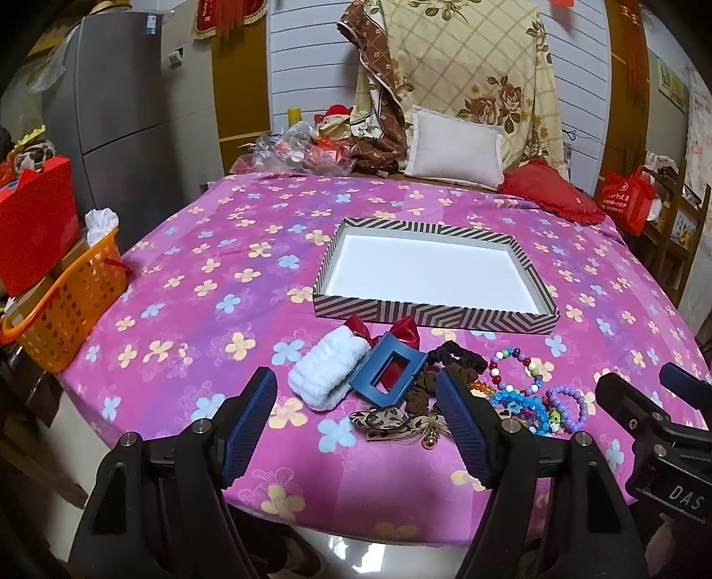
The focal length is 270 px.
Estimate how far from the lens the surface at (x=154, y=142) is.
Answer:
91.3 centimetres.
Could you check which is nearer to the camera, the surface at (x=187, y=296) or the surface at (x=297, y=122)?
Answer:
The surface at (x=187, y=296).
What's the distance from my viewpoint to the surface at (x=304, y=112)?
Answer:
109.7 centimetres.
Which one is closer up, the surface at (x=348, y=441) or the surface at (x=257, y=427)?
Answer:
The surface at (x=257, y=427).
What depth would a depth sensor at the camera report for the surface at (x=152, y=385)?
Answer:
25.4 centimetres.
Between the surface at (x=348, y=441) and the surface at (x=257, y=427), what's the distance?
Answer:
16.4 centimetres.
Could you work out the distance between the surface at (x=304, y=112) and the surface at (x=154, y=142)?
Answer:
78.3 centimetres.
Could you work out the distance between the surface at (x=187, y=296) and the surface at (x=152, y=385)?
Answer:
16.8 centimetres.
